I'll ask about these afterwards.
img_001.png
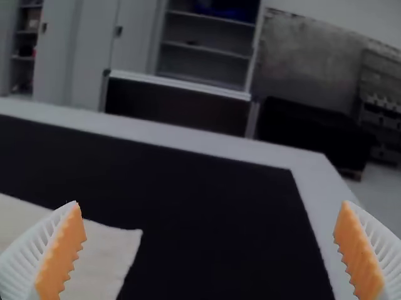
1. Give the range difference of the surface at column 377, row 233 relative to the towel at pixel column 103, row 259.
About -33.3cm.
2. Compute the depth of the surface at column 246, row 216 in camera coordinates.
Approximately 63.0cm.
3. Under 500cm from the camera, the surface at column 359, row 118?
Yes
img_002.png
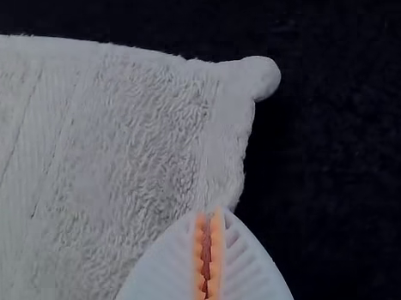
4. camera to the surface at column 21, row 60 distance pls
It's about 15.5cm away.
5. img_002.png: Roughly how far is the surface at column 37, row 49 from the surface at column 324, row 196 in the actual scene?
It's about 10.7cm.
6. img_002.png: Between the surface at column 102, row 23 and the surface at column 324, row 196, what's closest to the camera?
The surface at column 324, row 196, it seems.
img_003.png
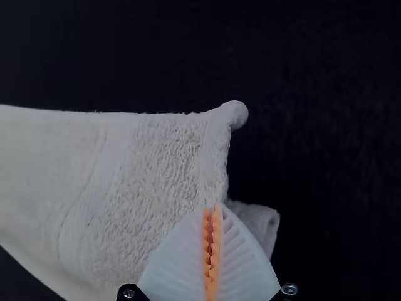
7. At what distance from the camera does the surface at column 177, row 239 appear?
Roughly 11.1cm.
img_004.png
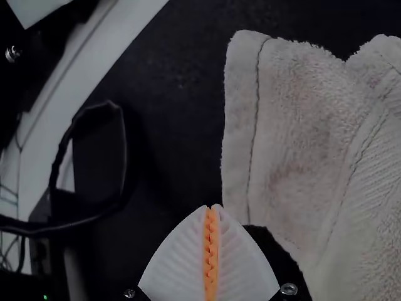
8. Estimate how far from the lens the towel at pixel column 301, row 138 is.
Looks like 13.7cm.
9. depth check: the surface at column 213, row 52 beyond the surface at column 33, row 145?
No
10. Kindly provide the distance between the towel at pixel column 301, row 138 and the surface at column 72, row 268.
Looks like 29.3cm.
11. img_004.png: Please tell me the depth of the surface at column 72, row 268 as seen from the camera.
Looks like 32.9cm.
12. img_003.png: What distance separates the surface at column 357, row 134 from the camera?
The surface at column 357, row 134 sits about 16.2cm away.
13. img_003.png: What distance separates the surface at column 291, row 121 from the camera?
The surface at column 291, row 121 sits about 18.0cm away.
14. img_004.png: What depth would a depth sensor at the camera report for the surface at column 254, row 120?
The depth is 14.4cm.
